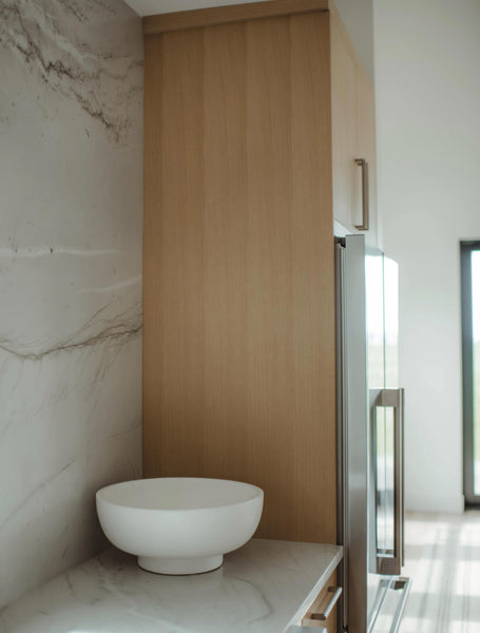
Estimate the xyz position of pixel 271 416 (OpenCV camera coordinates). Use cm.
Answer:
(9, 27, 197)

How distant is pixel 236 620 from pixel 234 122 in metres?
1.28

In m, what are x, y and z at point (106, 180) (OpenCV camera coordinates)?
(-0.35, -0.35, 1.89)

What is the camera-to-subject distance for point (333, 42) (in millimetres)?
1983

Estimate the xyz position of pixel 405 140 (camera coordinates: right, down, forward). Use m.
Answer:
(1.18, -1.25, 5.18)

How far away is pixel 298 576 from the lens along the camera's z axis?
5.35 ft

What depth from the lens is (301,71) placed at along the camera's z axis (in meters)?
1.97

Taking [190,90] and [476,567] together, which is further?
[476,567]

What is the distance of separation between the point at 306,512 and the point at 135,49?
53.6 inches

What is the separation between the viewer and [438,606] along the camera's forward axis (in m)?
3.36

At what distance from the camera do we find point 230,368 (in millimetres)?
2010

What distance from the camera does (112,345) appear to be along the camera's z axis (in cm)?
191

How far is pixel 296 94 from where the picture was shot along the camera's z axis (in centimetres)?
197

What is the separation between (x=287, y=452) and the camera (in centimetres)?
195

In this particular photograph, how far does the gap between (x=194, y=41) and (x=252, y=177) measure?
0.43 metres

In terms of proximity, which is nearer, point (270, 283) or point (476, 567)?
point (270, 283)

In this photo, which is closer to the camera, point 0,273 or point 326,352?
point 0,273

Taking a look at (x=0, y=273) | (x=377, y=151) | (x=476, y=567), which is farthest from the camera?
(x=476, y=567)

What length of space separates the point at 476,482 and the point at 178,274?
385 centimetres

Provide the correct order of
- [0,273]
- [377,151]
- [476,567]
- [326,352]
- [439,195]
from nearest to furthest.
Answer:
[0,273]
[326,352]
[377,151]
[476,567]
[439,195]

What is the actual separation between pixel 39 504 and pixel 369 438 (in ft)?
2.82

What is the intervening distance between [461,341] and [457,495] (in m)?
1.07

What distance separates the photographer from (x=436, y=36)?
16.4 feet
